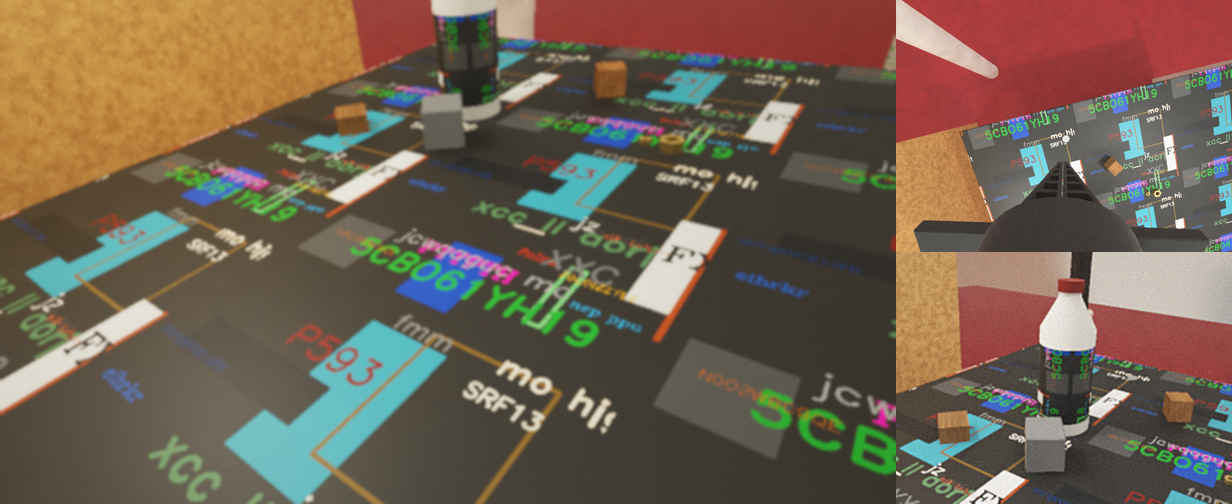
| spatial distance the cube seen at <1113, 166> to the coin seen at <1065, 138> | 14.2 centimetres |
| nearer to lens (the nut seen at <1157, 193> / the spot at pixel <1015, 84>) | the nut seen at <1157, 193> |
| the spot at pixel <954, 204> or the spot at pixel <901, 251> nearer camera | the spot at pixel <901, 251> |
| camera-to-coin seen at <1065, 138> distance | 40.6 centimetres |
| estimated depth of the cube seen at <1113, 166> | 39.8 centimetres |
